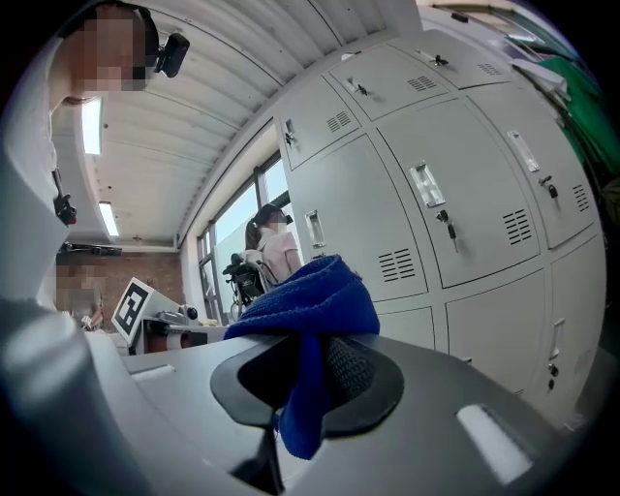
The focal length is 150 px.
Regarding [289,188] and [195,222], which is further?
[195,222]

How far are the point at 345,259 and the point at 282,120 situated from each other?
0.646 metres

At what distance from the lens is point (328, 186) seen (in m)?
0.387

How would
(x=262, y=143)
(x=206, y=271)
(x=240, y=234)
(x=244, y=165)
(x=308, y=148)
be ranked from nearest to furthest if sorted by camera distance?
(x=308, y=148), (x=262, y=143), (x=244, y=165), (x=240, y=234), (x=206, y=271)

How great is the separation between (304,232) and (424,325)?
15.01 inches

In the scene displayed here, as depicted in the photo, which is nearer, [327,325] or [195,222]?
[327,325]

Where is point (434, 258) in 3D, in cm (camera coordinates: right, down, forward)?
(25.1, 1.6, 24.3)

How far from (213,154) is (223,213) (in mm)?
1145

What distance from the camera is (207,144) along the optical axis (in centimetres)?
143.3

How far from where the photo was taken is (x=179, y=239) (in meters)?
3.299

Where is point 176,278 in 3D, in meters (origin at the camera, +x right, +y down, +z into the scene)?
(-3.792, 0.805, 3.305)

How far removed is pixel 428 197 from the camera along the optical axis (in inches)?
9.75

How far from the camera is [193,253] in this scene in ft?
10.111

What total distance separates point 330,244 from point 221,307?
115.03 inches

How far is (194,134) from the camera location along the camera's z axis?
1.204 m

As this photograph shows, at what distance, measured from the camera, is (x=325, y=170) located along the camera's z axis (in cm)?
39.5

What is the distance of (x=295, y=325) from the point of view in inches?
3.35

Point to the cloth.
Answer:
[308,311]
